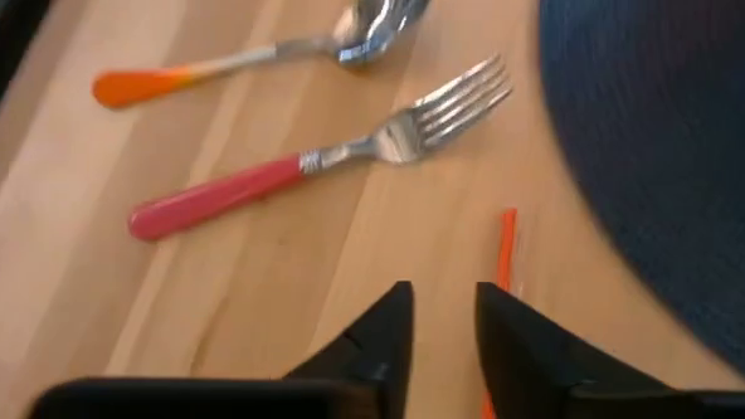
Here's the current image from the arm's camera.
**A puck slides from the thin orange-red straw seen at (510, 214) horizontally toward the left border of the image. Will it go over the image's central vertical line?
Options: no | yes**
yes

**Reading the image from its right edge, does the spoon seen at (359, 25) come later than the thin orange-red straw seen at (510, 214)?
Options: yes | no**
yes

